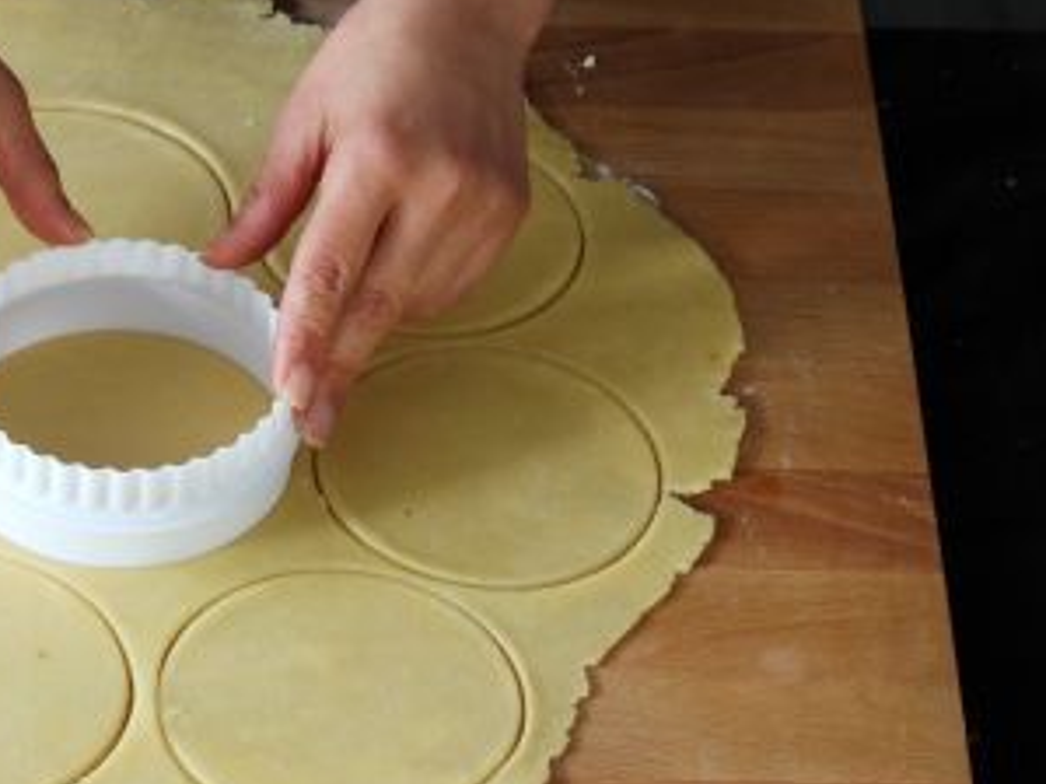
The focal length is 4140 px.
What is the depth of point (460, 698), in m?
1.101
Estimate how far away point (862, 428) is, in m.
1.177
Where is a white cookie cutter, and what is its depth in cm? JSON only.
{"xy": [103, 491], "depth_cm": 110.2}
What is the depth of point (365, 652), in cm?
110.9
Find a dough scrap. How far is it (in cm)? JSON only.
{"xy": [103, 670], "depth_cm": 110.3}
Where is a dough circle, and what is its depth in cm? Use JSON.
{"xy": [337, 701], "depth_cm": 109.9}
